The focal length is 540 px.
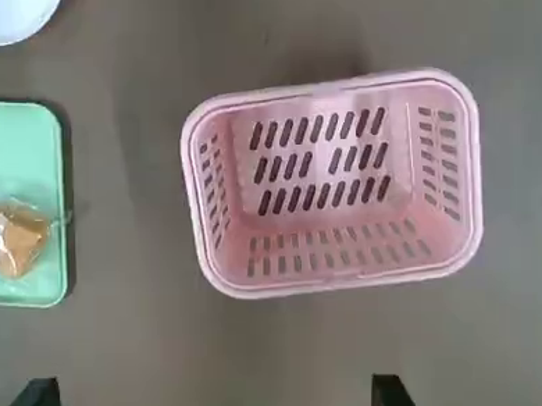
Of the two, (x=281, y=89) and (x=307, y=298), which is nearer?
(x=281, y=89)

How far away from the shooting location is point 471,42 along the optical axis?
62.1 centimetres

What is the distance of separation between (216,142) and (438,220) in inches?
10.15

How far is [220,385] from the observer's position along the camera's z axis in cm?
73.3

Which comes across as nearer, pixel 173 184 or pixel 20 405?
pixel 20 405

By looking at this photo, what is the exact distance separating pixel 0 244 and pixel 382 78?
475 millimetres

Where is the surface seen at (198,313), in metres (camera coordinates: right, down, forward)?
(-0.096, 0.145, 0.708)

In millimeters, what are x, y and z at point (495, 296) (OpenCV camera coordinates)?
(284, 119, 695)

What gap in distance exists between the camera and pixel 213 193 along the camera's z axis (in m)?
0.56

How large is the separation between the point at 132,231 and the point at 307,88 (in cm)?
31.8

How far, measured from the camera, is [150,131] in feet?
2.14

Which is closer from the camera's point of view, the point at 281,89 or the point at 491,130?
the point at 281,89

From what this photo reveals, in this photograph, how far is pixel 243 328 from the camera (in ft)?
2.34

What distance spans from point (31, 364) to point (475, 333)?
1.962 feet

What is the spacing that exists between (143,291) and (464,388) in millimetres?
445

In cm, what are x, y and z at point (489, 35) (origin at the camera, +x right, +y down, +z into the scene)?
(25.0, -19.2, 61.9)

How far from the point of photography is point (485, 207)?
668mm

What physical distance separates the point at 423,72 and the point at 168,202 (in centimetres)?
34.4

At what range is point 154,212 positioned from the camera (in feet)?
2.22

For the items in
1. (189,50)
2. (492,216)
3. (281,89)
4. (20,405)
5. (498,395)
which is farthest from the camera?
(498,395)

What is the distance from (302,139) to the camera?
25.66 inches

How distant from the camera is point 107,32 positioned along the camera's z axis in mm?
623

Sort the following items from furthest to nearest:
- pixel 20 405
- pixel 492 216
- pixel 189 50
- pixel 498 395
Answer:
pixel 498 395
pixel 492 216
pixel 189 50
pixel 20 405
